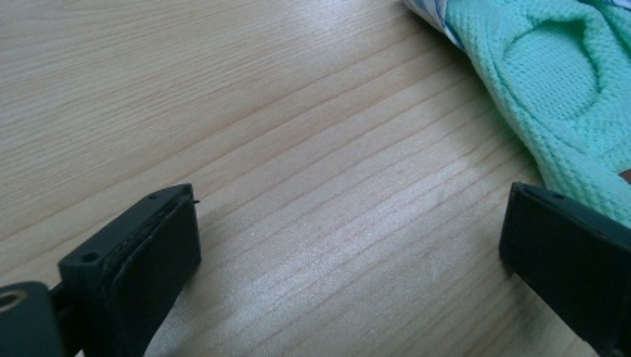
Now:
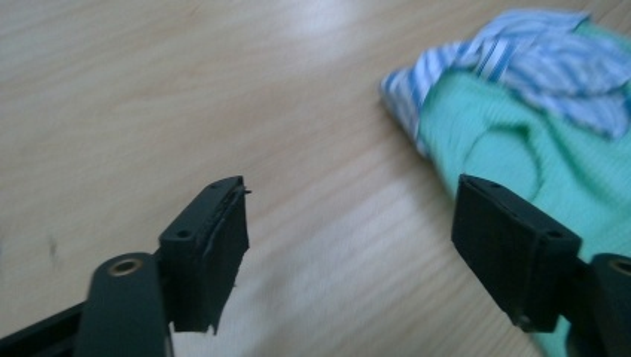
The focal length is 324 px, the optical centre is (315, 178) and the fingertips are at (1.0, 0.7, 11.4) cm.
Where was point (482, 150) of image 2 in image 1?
[526, 50]
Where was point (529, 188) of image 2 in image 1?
[583, 93]
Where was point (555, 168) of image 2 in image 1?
[618, 75]
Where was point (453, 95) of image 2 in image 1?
out of view
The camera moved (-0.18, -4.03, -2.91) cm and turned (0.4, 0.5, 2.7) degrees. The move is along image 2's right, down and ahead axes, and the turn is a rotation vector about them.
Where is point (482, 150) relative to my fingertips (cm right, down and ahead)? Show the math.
Same point in image 1: (526, 50)
Lens distortion: small
With the camera's turn undone = (526, 50) rotated by (-0.4, -0.5, -2.7) degrees = (515, 44)
Disparity in y = 44 - 150 = -106 px
Pixels from centre = 44 - 178 = -134 px
Depth = (focal length · move down - pixels from centre · move ahead) / disparity = (324 · (-4.03) - (-134) · (-2.91)) / (-106) = (-1305.72 - 389.94) / (-106) = -1695.66 / (-106) = 16.0 cm
Right of the camera = (x - centre x) · depth / focal length = (482 - 315) · 16.0 / 324 = 8.2 cm
Down from the camera = (y - centre y) · depth / focal length = (150 - 178) · 16.0 / 324 = -1.4 cm
From the fingertips = (right, down, depth) - fingertips = (8.2, -1.4, 16.0) - (1.0, 0.7, 11.4) = (7.2, -2.1, 4.6) cm
Would the fingertips close on that exact spot? no
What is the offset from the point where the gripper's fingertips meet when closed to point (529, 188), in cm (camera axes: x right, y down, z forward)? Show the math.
Same point in image 1: (583, 93)
Lens distortion: small
With the camera's turn undone = (583, 93) rotated by (-0.4, -0.5, -2.7) degrees = (574, 84)
Disparity in y = 84 - 188 = -104 px
Pixels from centre = 84 - 178 = -94 px
Depth = (focal length · move down - pixels from centre · move ahead) / disparity = (324 · (-4.03) - (-94) · (-2.91)) / (-104) = (-1305.72 - 273.54) / (-104) = -1579.26 / (-104) = 15.2 cm
Right of the camera = (x - centre x) · depth / focal length = (529 - 315) · 15.2 / 324 = 10.0 cm
Down from the camera = (y - centre y) · depth / focal length = (188 - 178) · 15.2 / 324 = 0.5 cm
From the fingertips = (right, down, depth) - fingertips = (10.0, 0.5, 15.2) - (1.0, 0.7, 11.4) = (9.0, -0.2, 3.8) cm
Would the fingertips close on that exact spot? no
